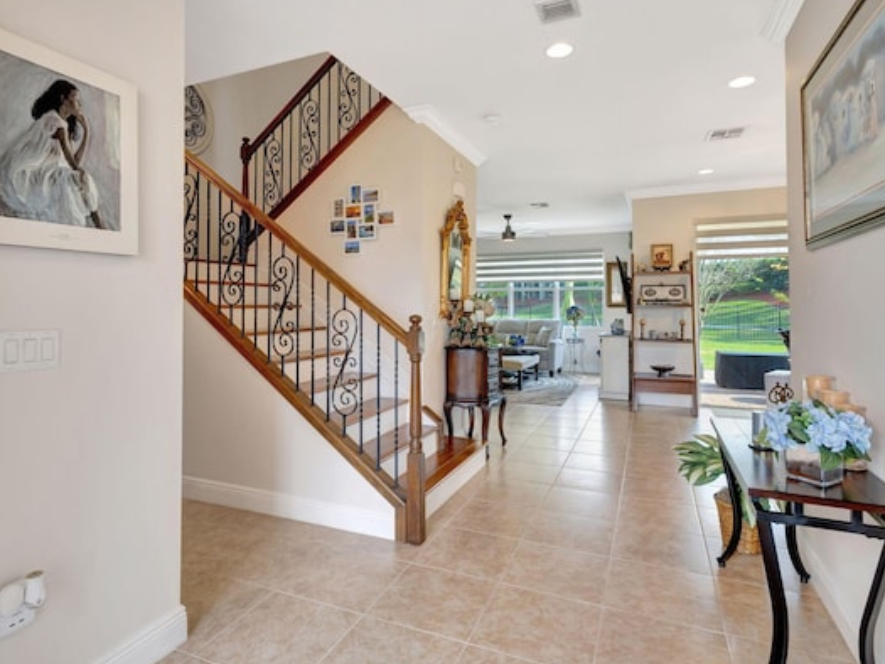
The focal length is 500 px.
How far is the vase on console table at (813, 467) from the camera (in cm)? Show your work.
Edge pixels: (782, 456), (844, 474)
Physical size: about 20.3 cm
Size in the image = sqrt((844 - 782)^2 + (474 - 456)^2) = 65 px
Distance from the camera = focal length * physical size / size in the image = 500 * 20.3 / 65 = 156.2 cm
